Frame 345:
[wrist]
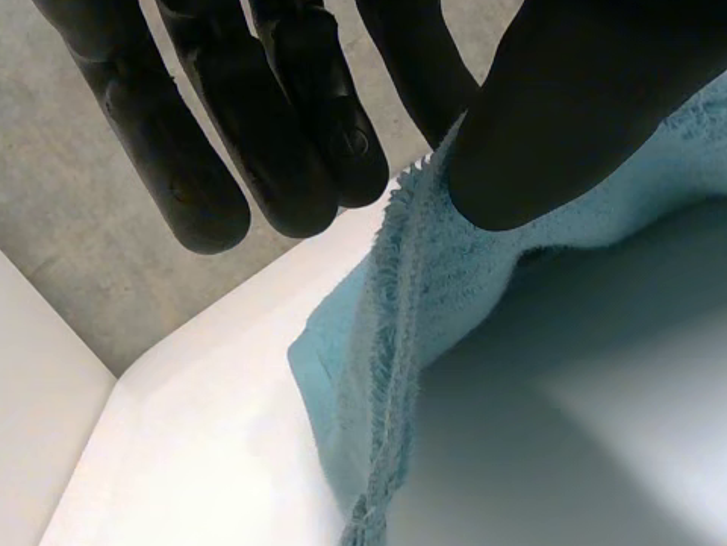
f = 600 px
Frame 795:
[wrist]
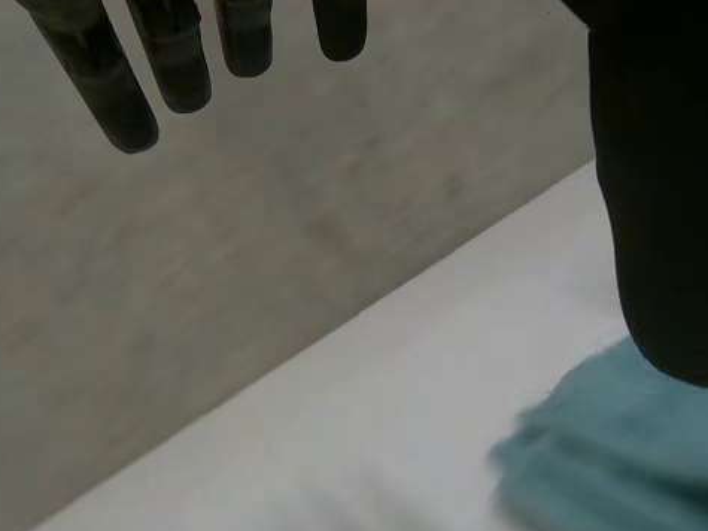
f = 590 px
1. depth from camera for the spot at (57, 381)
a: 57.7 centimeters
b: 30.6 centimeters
a
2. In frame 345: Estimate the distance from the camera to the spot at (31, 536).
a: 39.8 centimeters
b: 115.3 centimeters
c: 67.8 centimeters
a
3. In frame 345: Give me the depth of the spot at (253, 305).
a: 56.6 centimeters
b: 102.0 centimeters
a
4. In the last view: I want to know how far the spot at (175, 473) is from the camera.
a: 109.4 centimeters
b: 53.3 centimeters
b
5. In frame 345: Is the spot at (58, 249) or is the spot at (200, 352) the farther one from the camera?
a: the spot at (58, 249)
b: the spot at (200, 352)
a
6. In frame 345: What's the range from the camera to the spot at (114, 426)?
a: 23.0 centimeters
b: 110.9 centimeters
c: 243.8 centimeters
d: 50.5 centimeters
d
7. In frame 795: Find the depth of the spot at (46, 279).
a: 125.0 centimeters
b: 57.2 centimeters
b
